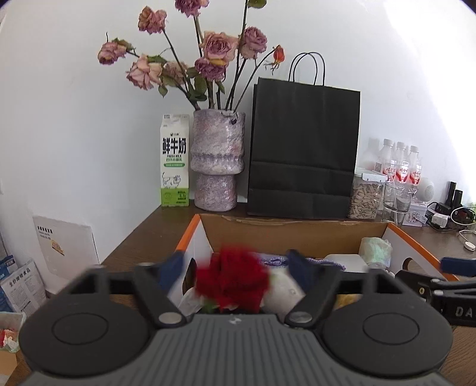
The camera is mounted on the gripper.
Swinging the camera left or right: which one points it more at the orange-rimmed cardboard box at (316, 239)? Right.
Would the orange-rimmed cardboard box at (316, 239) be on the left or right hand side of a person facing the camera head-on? Left.
